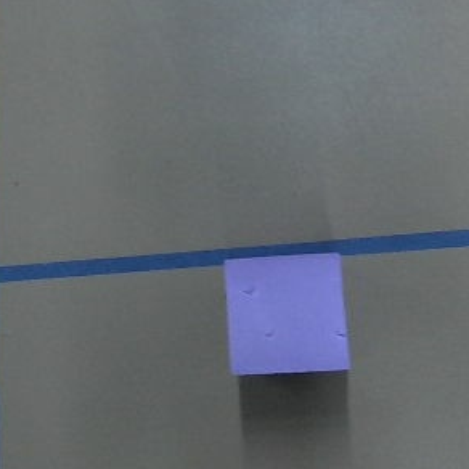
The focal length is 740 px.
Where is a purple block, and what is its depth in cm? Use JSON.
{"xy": [288, 314], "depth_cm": 38.5}
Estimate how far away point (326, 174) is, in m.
0.451
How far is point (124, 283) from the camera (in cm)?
45.9
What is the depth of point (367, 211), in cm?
44.5
